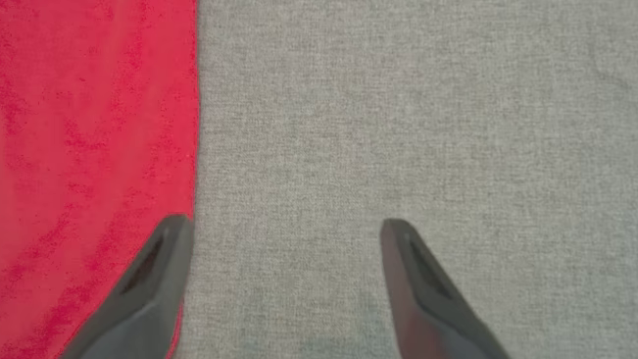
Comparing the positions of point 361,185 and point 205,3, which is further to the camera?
point 205,3

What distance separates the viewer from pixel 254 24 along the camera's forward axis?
0.831ft

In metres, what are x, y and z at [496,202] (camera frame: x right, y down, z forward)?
(0.078, 0.010, 0.222)

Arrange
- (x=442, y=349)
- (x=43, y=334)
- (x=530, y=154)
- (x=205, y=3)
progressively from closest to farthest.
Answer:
1. (x=442, y=349)
2. (x=43, y=334)
3. (x=530, y=154)
4. (x=205, y=3)

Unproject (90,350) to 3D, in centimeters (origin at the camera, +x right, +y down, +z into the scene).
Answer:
(-3.4, 2.6, 6.8)

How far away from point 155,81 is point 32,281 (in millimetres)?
113

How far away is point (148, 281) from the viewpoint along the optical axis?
8.3cm

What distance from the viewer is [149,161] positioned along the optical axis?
0.739ft

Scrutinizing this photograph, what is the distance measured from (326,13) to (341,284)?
140 millimetres

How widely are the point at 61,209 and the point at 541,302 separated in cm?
22.0

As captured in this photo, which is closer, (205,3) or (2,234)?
(2,234)

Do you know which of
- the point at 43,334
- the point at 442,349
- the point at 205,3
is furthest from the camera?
the point at 205,3

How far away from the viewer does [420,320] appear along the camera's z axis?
8.2 centimetres

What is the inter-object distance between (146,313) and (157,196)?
149 millimetres

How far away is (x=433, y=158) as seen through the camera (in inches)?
8.98

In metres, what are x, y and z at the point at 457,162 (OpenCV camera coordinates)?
(0.062, -0.008, 0.227)

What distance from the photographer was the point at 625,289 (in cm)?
21.3

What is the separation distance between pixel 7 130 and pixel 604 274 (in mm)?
290

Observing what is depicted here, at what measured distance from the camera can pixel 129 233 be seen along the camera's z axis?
21.2 centimetres

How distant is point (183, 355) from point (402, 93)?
0.517 ft

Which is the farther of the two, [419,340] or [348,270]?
[348,270]

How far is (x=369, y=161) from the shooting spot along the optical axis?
0.228 m

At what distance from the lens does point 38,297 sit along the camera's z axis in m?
0.207
